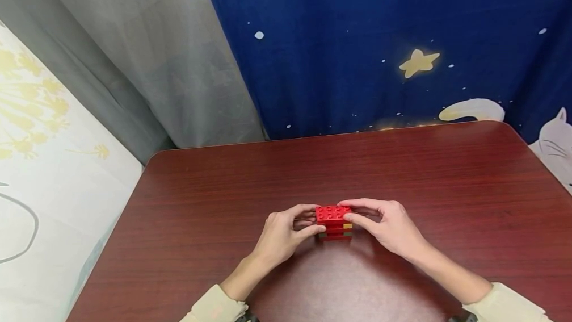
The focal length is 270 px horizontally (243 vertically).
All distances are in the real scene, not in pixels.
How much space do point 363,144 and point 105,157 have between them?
0.66 metres

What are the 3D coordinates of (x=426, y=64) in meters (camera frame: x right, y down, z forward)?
(0.302, -0.231, 0.584)

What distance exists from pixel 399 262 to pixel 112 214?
0.66m

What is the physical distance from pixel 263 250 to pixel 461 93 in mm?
599

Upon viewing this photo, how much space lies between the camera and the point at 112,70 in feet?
2.42

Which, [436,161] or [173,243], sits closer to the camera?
[173,243]

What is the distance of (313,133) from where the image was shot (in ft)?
2.51

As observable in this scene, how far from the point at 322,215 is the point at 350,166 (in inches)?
8.97

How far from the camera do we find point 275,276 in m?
0.52

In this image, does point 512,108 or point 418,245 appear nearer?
point 418,245

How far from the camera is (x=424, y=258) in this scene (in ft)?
1.30

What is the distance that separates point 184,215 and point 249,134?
0.969 ft

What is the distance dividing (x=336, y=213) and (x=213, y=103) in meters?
0.42

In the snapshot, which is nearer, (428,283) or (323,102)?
(428,283)

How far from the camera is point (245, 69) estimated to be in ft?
1.94

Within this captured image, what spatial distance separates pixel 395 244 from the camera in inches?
16.35

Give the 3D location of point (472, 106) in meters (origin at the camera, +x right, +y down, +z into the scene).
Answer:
(0.458, -0.148, 0.670)

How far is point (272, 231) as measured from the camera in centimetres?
45.5

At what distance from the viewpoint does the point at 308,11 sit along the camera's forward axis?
1.622ft

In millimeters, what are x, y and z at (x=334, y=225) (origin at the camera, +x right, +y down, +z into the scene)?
(93, 137, 515)

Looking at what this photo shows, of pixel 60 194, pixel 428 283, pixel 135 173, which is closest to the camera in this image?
pixel 428 283

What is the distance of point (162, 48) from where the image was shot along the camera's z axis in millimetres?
568

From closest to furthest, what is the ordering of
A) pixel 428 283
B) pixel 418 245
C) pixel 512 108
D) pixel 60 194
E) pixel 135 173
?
pixel 418 245
pixel 428 283
pixel 60 194
pixel 512 108
pixel 135 173
